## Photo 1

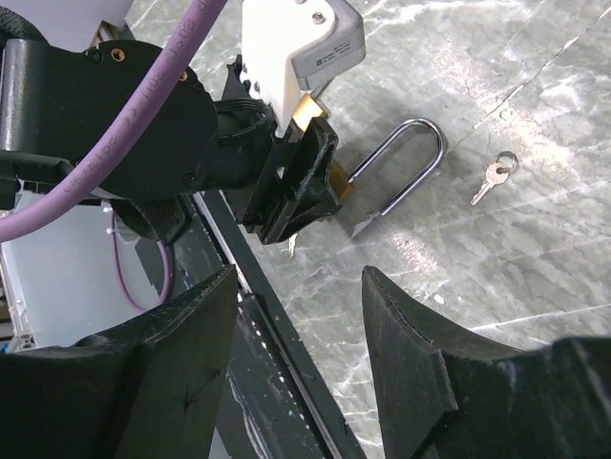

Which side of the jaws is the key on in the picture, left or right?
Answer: right
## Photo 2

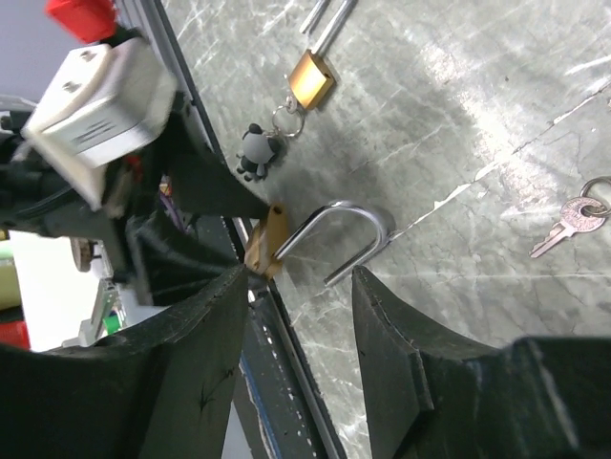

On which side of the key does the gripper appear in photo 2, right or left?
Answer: left
